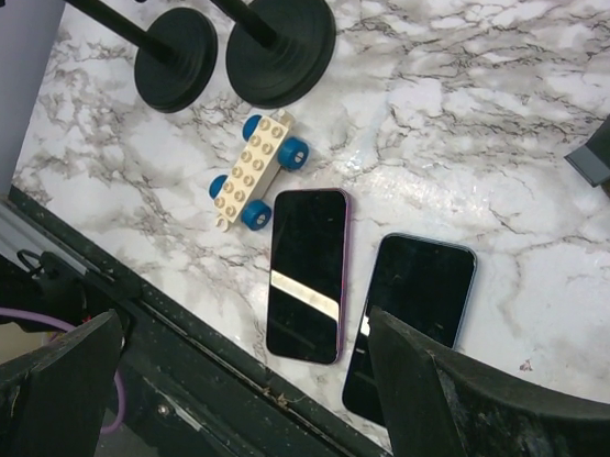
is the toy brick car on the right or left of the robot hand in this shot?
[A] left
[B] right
[B] right

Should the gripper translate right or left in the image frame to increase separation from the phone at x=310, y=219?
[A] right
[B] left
[B] left

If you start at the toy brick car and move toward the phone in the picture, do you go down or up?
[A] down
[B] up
[A] down

